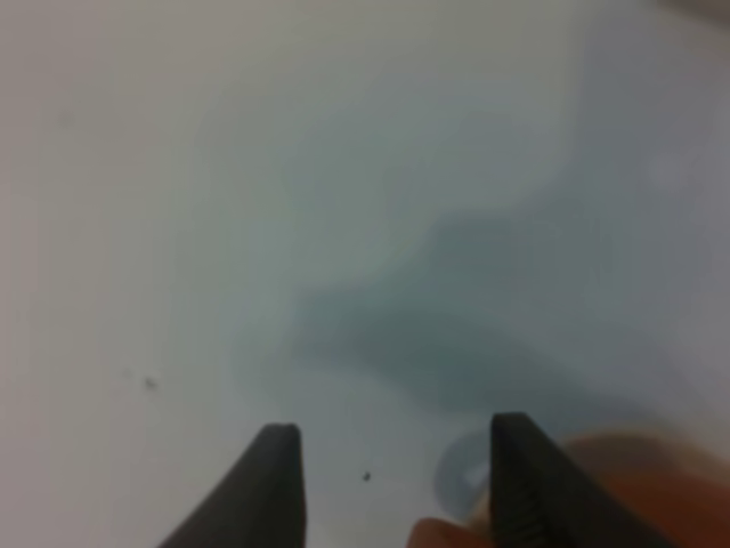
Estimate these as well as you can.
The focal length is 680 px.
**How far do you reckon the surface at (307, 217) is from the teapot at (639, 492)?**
~14.0 centimetres

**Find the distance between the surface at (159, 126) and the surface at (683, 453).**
~20.8 centimetres

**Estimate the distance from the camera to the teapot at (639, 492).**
~21.9 centimetres

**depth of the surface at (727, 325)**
~23.2 centimetres

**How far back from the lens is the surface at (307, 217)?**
~23.7 centimetres

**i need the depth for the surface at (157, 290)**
~23.2 centimetres

